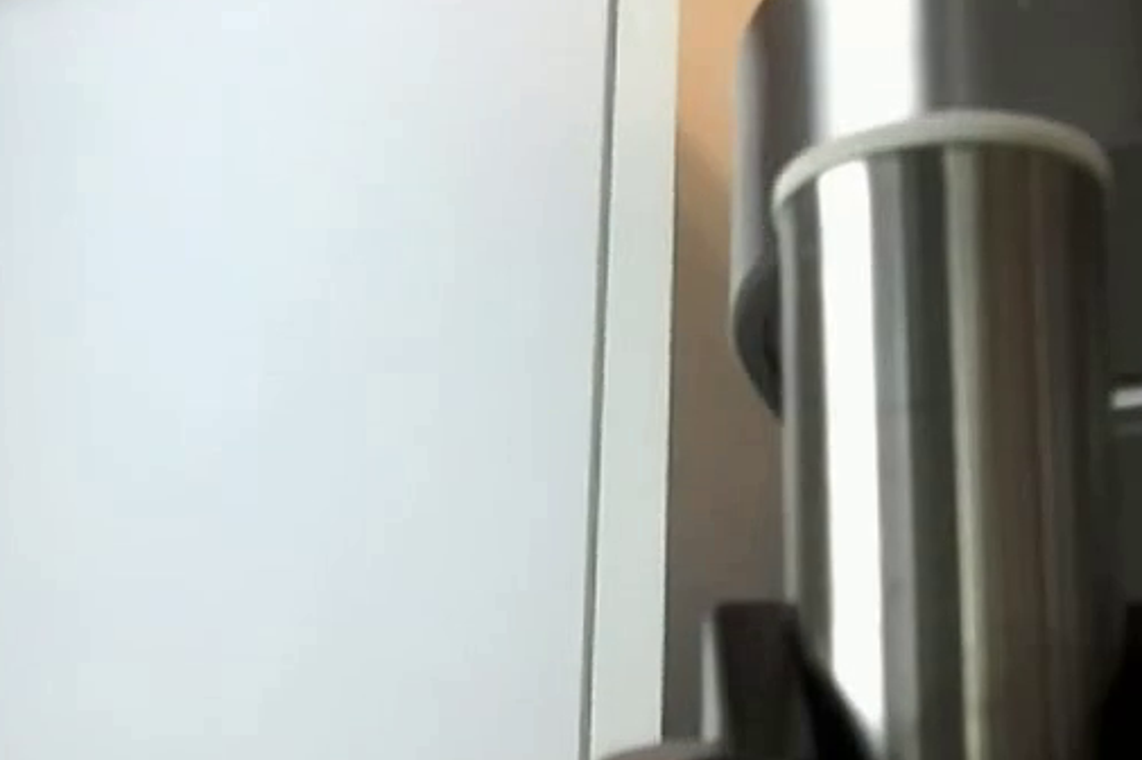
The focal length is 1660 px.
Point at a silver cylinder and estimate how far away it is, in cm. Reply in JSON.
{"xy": [946, 374], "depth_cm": 14.9}
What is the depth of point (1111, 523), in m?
0.154
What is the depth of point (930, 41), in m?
0.238
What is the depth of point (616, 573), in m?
0.405
